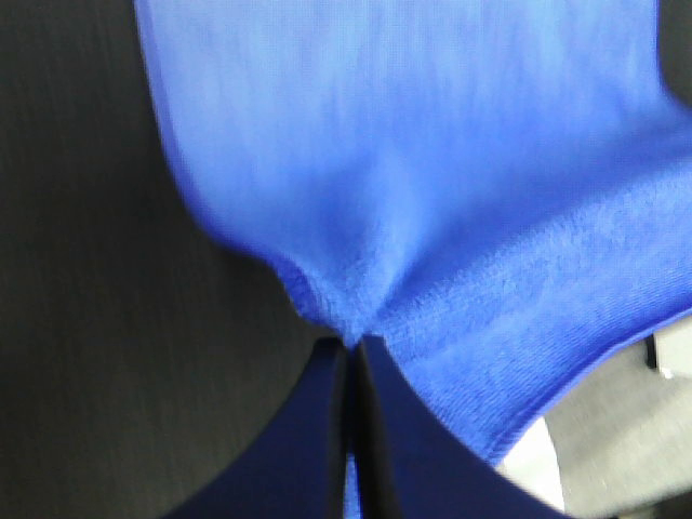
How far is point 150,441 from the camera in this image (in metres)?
0.208

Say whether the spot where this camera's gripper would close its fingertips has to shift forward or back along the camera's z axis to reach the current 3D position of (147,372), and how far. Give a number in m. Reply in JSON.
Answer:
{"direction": "forward", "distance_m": 0.086}

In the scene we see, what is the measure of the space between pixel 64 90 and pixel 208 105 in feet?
0.166

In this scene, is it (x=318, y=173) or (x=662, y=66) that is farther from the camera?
(x=662, y=66)

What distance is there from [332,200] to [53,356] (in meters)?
0.123

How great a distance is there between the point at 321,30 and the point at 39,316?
0.527 ft

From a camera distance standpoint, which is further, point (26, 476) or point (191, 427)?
point (191, 427)

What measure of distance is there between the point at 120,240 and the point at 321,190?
3.35 inches

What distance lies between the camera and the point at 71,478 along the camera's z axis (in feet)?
0.637

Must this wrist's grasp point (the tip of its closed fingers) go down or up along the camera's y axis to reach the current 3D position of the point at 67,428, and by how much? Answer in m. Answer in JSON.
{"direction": "down", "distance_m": 0.037}

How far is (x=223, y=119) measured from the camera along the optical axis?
8.56 inches

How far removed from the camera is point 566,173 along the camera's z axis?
0.287 meters

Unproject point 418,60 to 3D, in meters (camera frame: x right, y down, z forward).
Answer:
(0.037, -0.086, 0.262)

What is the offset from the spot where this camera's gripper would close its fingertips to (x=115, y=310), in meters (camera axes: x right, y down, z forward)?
(-0.085, -0.004, 0.079)

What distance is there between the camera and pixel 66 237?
0.191m

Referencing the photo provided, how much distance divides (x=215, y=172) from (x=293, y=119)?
0.042 m

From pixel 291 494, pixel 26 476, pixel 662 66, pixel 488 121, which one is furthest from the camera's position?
pixel 662 66

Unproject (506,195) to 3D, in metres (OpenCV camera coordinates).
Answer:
(0.082, -0.021, 0.271)

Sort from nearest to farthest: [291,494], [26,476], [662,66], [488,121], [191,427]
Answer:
[291,494] → [26,476] → [191,427] → [488,121] → [662,66]

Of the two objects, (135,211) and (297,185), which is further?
(297,185)

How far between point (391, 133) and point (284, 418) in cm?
19.1

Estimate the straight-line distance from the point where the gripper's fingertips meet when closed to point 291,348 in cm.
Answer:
11.9

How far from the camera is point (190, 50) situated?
0.689 feet

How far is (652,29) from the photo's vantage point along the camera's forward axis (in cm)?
34.1

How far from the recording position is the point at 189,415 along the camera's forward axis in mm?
215

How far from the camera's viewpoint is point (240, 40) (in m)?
0.220

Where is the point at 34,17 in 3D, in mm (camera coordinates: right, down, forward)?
(-106, -74, 184)
